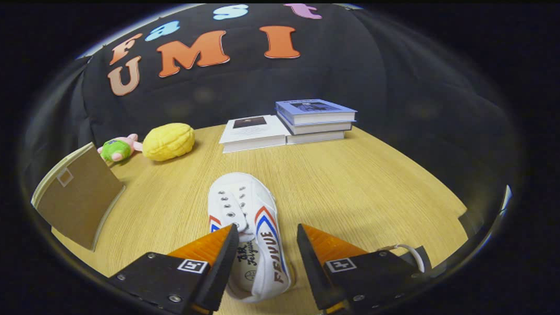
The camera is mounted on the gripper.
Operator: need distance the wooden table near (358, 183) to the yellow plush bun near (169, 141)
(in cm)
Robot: approximately 42.5 cm
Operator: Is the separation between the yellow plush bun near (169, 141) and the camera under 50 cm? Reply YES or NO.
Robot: YES
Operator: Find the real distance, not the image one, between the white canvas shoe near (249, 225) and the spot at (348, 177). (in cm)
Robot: approximately 19.4 cm
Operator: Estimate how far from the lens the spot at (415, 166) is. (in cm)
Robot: approximately 27.6 cm
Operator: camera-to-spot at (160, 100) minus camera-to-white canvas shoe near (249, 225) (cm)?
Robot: approximately 49.3 cm
